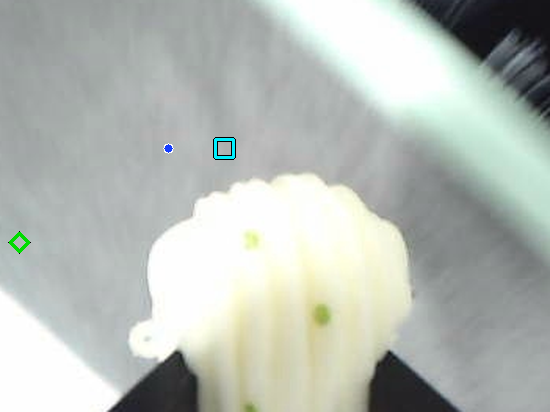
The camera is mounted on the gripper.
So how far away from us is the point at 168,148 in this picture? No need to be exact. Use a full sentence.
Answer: The camera is separated from the point at 168,148 by 25 cm.
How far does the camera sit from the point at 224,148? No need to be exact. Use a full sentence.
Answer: The z-distance from the camera to the point at 224,148 is 25 cm.
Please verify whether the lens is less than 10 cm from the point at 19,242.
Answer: No
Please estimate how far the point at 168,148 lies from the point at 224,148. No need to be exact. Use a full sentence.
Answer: The straight-line distance between the point at 168,148 and the point at 224,148 is 2 cm.
